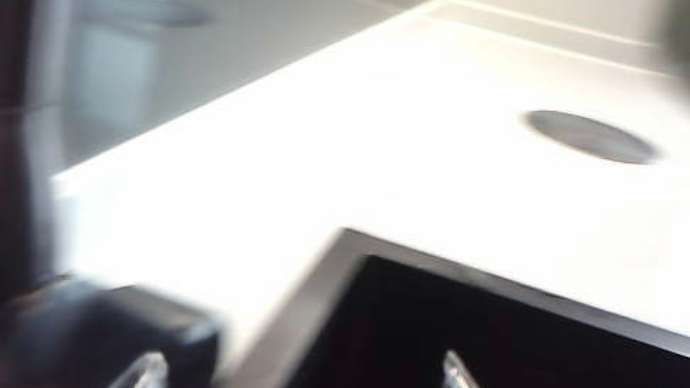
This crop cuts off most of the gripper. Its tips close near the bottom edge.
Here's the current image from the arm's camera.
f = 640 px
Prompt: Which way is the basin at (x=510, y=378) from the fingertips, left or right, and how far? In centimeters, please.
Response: 9.8 centimeters right

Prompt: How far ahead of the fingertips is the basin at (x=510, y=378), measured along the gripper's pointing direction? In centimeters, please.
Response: approximately 21.2 centimeters

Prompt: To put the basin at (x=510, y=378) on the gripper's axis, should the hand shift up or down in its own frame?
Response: down

